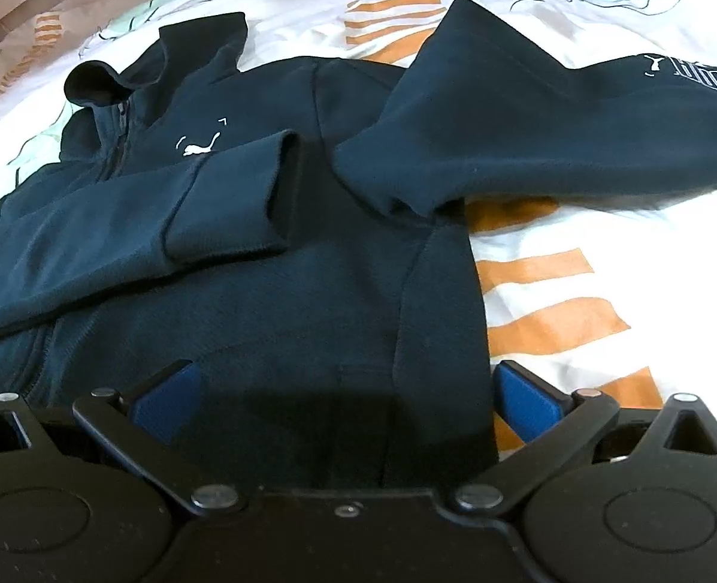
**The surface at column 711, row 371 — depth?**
Maybe 11.4 cm.

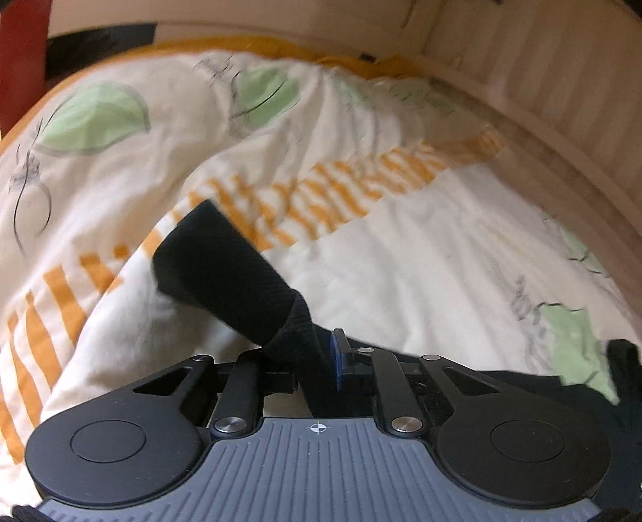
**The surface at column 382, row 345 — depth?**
Maybe 21.6 cm.

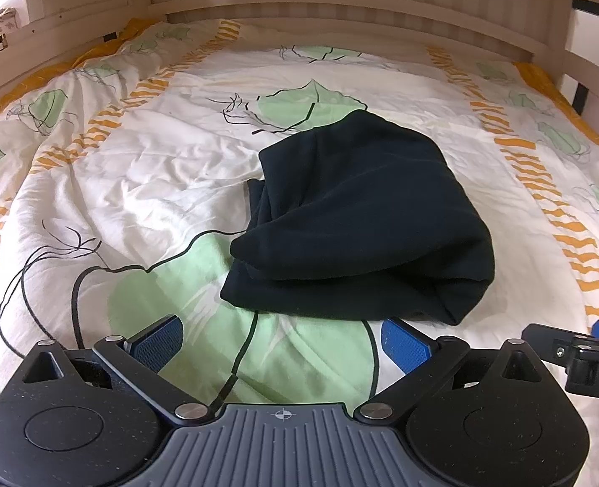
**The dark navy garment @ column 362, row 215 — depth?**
Maybe 22.1 cm.

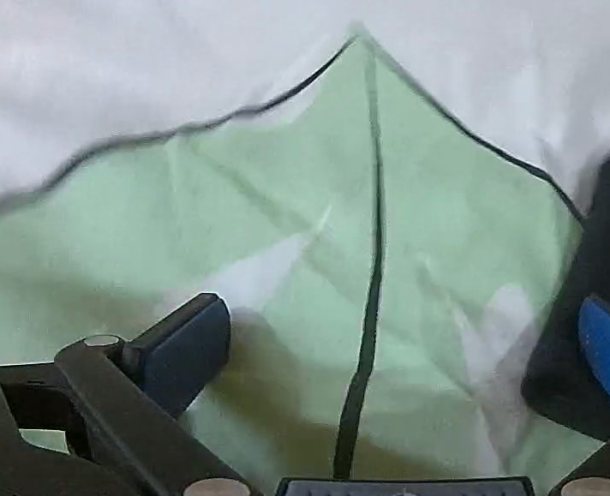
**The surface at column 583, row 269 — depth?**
Maybe 13.7 cm.

